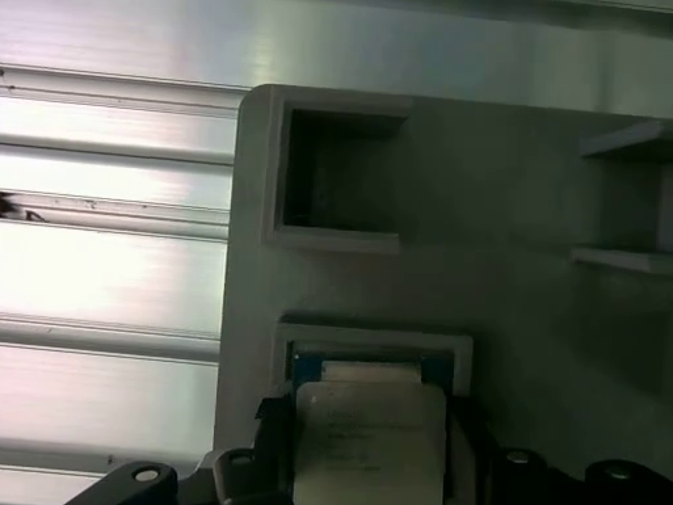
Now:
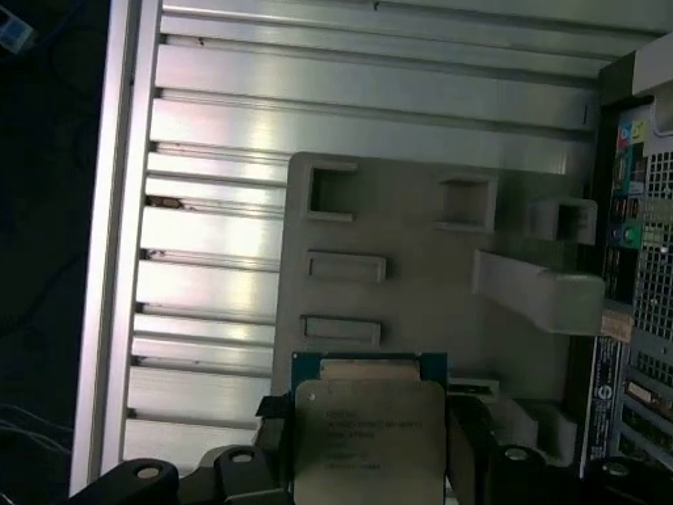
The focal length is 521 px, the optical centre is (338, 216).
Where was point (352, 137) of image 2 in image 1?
[380, 52]
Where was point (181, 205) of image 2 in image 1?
[7, 207]
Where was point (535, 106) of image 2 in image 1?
out of view
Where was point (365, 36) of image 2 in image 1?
out of view
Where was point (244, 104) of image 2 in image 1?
out of view
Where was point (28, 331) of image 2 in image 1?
out of view
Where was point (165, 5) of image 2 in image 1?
out of view
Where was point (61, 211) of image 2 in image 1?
hidden
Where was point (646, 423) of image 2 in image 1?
out of view
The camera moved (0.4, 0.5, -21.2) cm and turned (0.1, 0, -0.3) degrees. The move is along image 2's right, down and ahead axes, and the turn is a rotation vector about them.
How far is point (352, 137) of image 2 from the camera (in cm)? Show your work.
In image 1: (380, 52)
Lens distortion: small
Without the rotation = (380, 52) rotated by (-0.1, 0, 0.3) degrees = (381, 53)
Parallax in y = 53 - 137 = -84 px
Pixels from centre = 53 - 216 = -163 px
Depth = (focal length × move down - pixels from centre × move ahead) / parallax = (521 × 0.5 - (-163) × (-21.2)) / (-84) = (260.5 - 3455.6) / (-84) = -3195.1 / (-84) = 38.0 cm
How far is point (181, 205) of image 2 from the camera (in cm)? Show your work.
In image 1: (7, 207)
Lens distortion: small
Without the rotation = (7, 207) rotated by (-0.1, 0, 0.3) degrees = (7, 206)
Parallax in x = 7 - 181 = -174 px
Pixels from centre = 7 - 338 = -331 px
Depth = (focal length × move right - pixels from centre × move ahead) / parallax = (521 × 0.4 - (-331) × (-21.2)) / (-174) = (208.4 - 7017.2) / (-174) = -6808.8 / (-174) = 39.1 cm
